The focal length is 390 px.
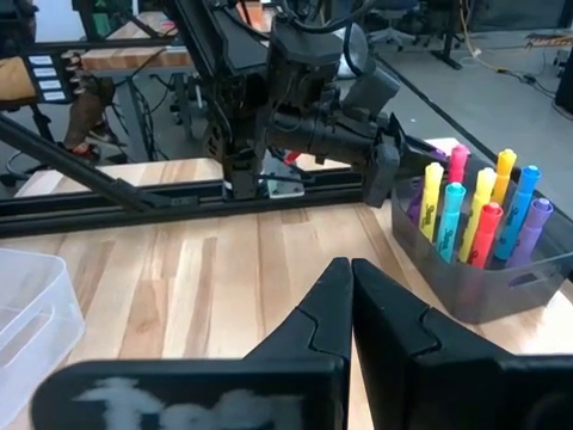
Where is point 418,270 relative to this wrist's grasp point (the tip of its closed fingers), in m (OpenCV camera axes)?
(0.136, 0.048, 0.338)

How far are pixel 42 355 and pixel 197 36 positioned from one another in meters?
0.339

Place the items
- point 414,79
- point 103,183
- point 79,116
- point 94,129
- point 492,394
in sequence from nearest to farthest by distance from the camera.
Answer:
1. point 492,394
2. point 103,183
3. point 79,116
4. point 94,129
5. point 414,79

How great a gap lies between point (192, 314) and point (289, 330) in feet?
1.236

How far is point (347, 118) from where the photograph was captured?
40.1cm

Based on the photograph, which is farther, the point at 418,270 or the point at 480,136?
the point at 480,136

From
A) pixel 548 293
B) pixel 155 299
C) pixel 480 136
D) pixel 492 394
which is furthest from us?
pixel 480 136

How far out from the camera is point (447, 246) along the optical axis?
0.399 m

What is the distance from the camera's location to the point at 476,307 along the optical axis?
1.189ft

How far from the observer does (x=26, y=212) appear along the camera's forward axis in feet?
1.905

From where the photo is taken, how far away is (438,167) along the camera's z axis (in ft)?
1.336

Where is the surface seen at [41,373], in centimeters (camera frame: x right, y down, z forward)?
(-21.6, 14.0, 36.2)

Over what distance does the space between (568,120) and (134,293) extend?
346.9 cm

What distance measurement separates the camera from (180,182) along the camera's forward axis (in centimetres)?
64.9

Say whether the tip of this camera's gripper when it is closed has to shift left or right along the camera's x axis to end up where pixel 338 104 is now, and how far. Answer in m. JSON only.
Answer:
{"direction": "right", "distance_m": 0.034}

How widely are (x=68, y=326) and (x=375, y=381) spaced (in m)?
0.388

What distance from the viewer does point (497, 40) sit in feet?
15.224

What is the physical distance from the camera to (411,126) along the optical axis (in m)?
2.874

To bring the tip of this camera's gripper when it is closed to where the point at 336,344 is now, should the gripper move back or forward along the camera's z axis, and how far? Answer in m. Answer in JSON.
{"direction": "back", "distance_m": 0.047}

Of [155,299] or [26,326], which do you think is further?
[155,299]

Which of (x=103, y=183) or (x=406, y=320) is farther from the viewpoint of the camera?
(x=103, y=183)

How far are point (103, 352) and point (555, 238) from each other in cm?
46.3

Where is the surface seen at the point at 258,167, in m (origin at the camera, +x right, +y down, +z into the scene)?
(-0.037, -0.065, 0.538)

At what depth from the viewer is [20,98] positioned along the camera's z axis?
5.883ft

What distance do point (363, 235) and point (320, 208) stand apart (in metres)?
0.087

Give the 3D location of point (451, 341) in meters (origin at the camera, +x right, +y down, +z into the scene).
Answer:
(0.026, 0.020, 0.060)

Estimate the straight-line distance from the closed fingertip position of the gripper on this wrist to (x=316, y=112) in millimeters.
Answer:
315
